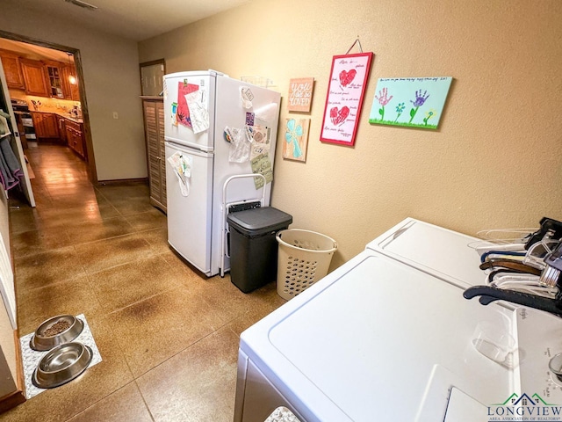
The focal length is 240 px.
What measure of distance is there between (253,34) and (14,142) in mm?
2889

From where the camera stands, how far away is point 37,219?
2.70 meters

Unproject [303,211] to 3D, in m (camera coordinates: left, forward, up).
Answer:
(-0.19, 2.06, 0.00)

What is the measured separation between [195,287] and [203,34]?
267 cm

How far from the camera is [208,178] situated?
1.76 metres

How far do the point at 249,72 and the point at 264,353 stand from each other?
236cm

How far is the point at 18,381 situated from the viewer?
1.09 m

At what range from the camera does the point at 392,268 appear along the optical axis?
90 centimetres

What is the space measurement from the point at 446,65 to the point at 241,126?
1.30 meters

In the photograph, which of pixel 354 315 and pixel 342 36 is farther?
pixel 342 36

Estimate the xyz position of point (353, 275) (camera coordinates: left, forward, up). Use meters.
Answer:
(-0.25, 0.83, -0.22)

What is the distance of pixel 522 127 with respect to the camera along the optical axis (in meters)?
1.11

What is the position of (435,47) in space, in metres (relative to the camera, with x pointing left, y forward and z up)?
(-0.82, 1.27, 0.87)

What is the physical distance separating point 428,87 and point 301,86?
0.88m

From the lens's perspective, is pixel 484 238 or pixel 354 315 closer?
pixel 354 315

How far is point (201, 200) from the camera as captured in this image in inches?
72.9

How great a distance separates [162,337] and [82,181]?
399cm

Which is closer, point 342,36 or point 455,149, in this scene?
point 455,149

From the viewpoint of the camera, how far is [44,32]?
310 cm

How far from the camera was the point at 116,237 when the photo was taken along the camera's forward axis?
99.0 inches

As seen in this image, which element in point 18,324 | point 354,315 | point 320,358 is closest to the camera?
point 320,358

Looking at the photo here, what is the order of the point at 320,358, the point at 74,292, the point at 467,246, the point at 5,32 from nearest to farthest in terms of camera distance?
1. the point at 320,358
2. the point at 467,246
3. the point at 74,292
4. the point at 5,32

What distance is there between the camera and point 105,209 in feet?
10.4
